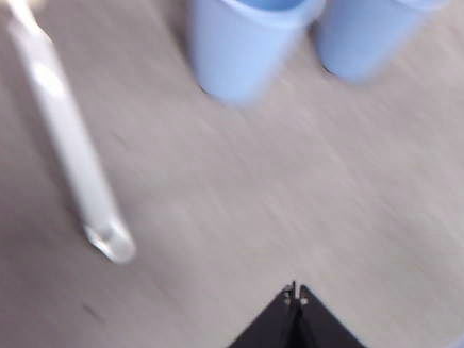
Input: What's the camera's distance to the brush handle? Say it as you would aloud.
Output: Thirty-one centimetres
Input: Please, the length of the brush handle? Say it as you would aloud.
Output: Eighteen centimetres
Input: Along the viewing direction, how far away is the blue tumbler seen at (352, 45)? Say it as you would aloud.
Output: Forty centimetres
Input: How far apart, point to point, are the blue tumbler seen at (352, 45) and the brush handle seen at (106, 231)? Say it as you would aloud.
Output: Twenty-four centimetres
